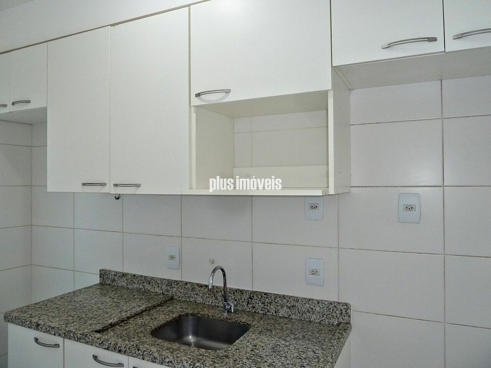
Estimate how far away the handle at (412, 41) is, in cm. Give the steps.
Opposite edges: (381, 46), (436, 37)
Physical size ≈ 17.3 cm
Size in pixels = √((436 - 381)² + (46 - 37)²) = 56 px
Focal length ≈ 350 px
Depth = focal length · physical size / size in pixels = 350 · 17.3 / 56 = 108.1 cm
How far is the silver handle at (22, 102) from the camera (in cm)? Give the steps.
Opposite edges: (11, 103), (30, 101)
Physical size ≈ 10.0 cm
Size in pixels = √((30 - 11)² + (103 - 101)²) = 19 px
Depth = focal length · physical size / size in pixels = 350 · 10.0 / 19 = 184.2 cm
